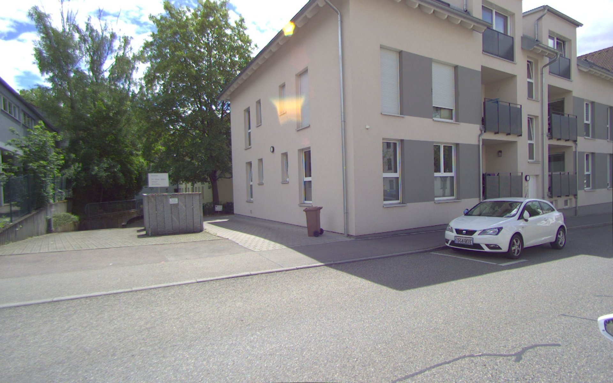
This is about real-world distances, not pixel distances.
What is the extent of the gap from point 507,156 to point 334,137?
9594 mm

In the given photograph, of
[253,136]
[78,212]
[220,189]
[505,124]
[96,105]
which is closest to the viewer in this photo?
[505,124]

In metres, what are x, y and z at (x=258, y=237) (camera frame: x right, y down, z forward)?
(-1.54, 1.27, 9.57)

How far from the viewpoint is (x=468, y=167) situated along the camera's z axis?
1274cm

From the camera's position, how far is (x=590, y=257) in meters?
7.21

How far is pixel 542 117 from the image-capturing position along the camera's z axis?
623 inches

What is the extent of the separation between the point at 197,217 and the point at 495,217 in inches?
410

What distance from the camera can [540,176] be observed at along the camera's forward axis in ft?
60.0

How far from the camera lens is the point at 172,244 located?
827cm

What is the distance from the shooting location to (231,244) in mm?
8338

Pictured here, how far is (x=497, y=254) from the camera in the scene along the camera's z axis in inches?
298

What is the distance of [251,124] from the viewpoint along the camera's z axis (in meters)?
16.9

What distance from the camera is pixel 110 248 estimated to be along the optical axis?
302 inches

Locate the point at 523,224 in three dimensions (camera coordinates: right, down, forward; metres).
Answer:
(5.36, 0.74, 7.84)

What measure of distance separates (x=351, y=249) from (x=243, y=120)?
12.6 m

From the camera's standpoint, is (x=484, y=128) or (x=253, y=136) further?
(x=253, y=136)

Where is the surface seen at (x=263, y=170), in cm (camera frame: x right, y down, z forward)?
(-226, -112, 1567)

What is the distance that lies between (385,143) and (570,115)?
12.2 m

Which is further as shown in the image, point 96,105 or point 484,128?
point 96,105

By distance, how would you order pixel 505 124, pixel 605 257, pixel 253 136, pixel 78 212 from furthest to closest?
1. pixel 78 212
2. pixel 253 136
3. pixel 505 124
4. pixel 605 257

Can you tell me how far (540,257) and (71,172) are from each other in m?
26.5

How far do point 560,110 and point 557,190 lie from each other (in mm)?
4595
